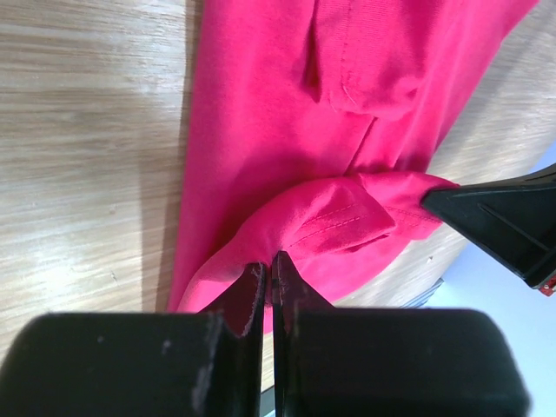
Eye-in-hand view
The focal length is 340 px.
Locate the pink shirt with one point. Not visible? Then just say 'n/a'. (261, 130)
